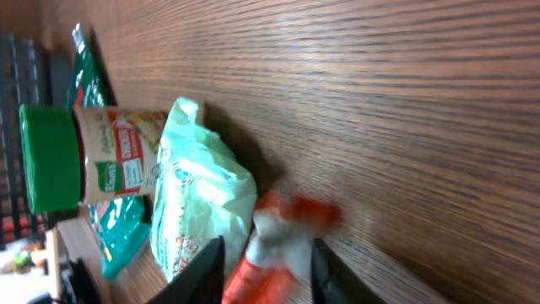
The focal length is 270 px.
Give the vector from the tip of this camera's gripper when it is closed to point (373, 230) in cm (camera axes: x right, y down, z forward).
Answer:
(3.9, -0.6, 0.5)

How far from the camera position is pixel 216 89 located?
0.163 m

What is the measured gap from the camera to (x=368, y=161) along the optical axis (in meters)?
0.100

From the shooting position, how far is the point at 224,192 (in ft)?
0.408

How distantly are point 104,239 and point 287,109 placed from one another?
260 millimetres

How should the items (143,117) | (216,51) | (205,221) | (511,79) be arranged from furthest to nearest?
(143,117) → (216,51) → (205,221) → (511,79)

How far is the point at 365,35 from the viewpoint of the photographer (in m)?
0.097

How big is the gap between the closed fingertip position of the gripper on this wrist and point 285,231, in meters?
0.037

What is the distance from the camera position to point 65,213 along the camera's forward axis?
505mm

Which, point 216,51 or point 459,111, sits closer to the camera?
point 459,111

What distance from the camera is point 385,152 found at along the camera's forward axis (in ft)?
0.313

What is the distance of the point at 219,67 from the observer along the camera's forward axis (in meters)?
0.160

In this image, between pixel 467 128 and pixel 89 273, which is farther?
pixel 89 273

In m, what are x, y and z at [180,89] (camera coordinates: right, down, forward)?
(-0.061, -0.044, 0.194)

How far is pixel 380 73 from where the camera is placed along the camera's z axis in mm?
95

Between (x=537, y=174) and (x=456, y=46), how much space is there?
0.040 metres

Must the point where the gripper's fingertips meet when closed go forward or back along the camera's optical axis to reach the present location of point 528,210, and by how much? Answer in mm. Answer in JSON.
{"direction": "back", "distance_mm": 25}

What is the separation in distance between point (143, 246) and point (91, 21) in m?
0.291

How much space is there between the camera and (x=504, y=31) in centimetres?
7.1

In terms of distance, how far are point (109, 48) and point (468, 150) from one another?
0.344m

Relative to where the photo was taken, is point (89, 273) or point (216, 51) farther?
point (89, 273)

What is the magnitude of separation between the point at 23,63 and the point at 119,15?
27.0 cm

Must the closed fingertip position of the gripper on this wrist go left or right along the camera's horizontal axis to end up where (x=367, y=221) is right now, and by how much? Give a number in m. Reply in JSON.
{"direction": "right", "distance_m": 0.037}

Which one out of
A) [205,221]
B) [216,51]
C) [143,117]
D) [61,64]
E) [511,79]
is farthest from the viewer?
[61,64]

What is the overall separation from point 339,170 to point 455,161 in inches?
1.54

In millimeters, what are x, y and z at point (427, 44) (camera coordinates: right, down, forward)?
(50, -33, 84)

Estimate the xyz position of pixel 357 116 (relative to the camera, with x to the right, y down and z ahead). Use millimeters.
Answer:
(33, -13, 101)
